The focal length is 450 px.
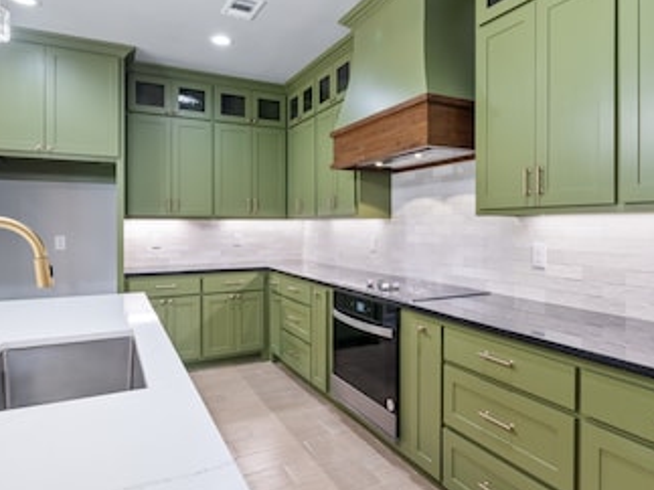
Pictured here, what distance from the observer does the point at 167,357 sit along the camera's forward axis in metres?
1.34

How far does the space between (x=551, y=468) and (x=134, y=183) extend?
3.76m

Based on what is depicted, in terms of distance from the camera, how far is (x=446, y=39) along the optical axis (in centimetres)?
233

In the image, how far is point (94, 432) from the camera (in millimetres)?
879

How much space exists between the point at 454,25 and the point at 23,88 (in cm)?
311

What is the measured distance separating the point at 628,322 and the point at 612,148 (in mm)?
718

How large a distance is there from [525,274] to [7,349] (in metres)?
2.22

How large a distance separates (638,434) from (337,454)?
1692mm

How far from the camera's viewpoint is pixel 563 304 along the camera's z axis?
7.02 ft

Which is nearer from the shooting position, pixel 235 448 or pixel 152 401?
pixel 152 401

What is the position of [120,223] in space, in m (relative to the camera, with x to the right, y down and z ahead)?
(-1.68, -0.19, 3.83)

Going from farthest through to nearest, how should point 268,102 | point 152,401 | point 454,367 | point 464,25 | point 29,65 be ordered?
point 268,102 → point 29,65 → point 464,25 → point 454,367 → point 152,401

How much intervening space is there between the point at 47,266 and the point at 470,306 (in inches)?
67.5

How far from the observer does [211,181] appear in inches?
171

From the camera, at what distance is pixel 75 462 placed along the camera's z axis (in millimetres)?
776

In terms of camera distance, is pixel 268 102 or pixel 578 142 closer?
pixel 578 142

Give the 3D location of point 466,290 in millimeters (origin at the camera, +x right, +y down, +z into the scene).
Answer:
(836, 259, 2644)

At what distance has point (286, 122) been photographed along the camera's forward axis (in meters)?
4.63

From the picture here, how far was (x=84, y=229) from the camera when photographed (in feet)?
14.1

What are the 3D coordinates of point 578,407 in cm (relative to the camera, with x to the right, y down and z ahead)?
(83, 53, 146)

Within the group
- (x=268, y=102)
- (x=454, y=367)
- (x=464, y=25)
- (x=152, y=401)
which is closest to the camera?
(x=152, y=401)

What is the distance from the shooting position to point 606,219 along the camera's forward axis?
76.9 inches
